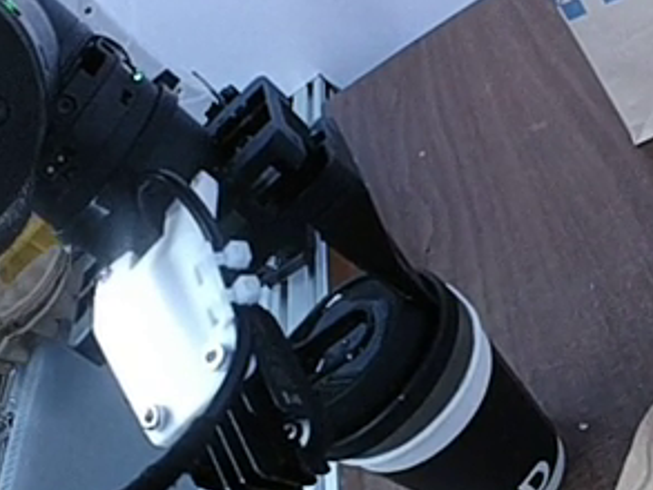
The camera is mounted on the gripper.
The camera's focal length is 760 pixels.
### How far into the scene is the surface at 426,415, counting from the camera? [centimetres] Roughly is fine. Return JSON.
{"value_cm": 28}

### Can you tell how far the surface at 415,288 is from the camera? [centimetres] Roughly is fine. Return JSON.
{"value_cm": 28}

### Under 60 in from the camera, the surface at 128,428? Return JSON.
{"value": true}

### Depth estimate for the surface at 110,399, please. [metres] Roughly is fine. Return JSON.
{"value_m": 0.72}

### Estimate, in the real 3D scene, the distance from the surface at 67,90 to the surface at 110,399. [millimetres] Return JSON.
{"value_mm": 564}

